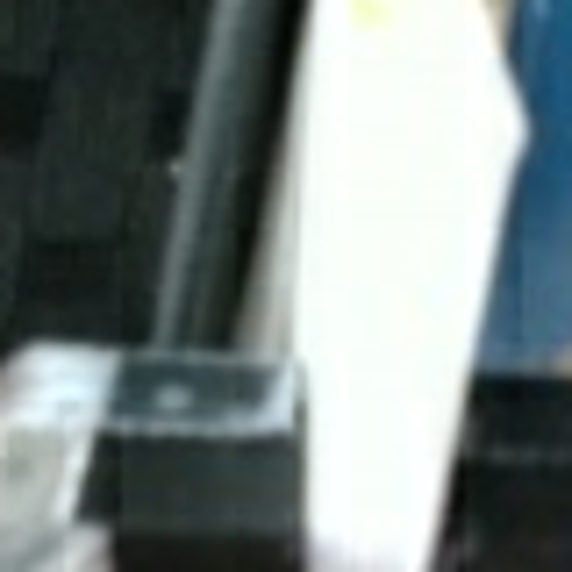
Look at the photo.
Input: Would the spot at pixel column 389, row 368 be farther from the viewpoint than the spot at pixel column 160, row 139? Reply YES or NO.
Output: NO.
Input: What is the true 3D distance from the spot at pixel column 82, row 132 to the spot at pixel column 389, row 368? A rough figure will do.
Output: About 33 centimetres.
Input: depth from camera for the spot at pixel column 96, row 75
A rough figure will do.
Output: About 37 centimetres.
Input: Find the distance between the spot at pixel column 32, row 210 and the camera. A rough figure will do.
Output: About 39 centimetres.
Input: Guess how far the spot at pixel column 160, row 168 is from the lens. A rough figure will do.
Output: About 40 centimetres.
